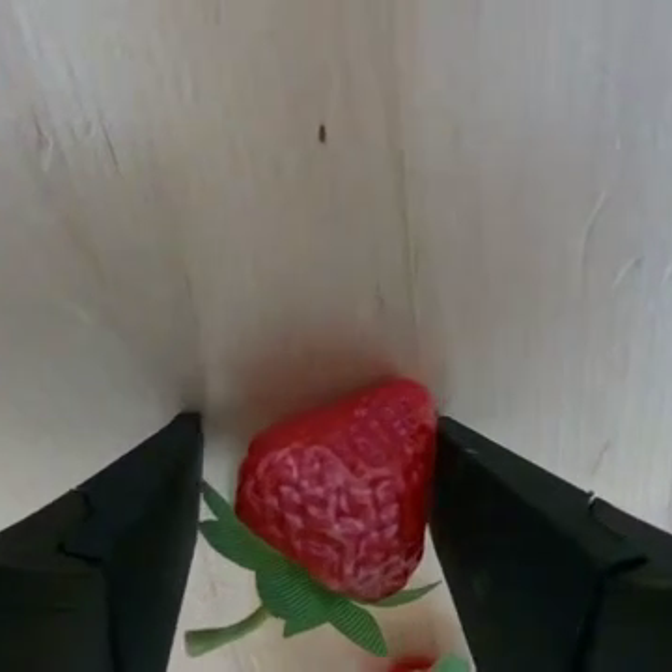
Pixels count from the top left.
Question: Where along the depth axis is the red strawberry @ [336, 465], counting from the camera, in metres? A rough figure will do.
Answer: about 0.09 metres

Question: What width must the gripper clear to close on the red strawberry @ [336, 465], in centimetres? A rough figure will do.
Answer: about 3 centimetres

